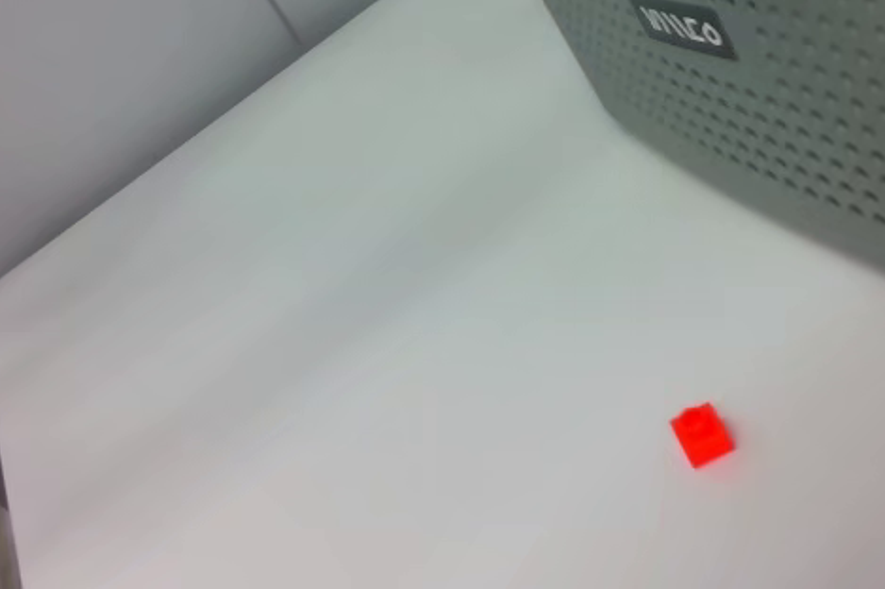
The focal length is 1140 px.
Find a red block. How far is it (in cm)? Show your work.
Pixel: (699, 435)
Opposite edges: (679, 446), (724, 423)
Size in pixels = √((724 − 679)² + (446 − 423)²) = 51 px
Actual size ≈ 1.7 cm
Depth = focal length × actual size ÷ size in pixels = 1140 × 1.7 ÷ 51 = 38.0 cm
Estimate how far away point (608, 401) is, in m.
0.434
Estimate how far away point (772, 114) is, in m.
0.395
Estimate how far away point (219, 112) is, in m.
0.869
